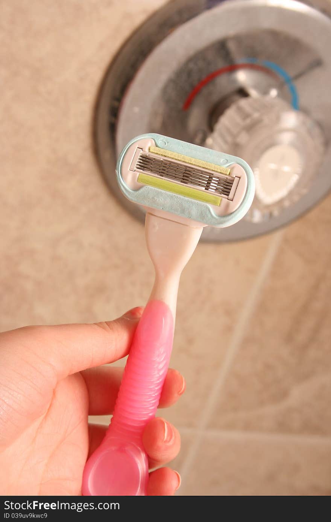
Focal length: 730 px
the razor head located at (185, 181) overall length	1.8 inches.
true length of the ribbed grip on handle located at (133, 409)	2.9 inches.
true distance the ribbed grip on handle located at (133, 409) to the pink razor located at (168, 249)	2.4 inches.
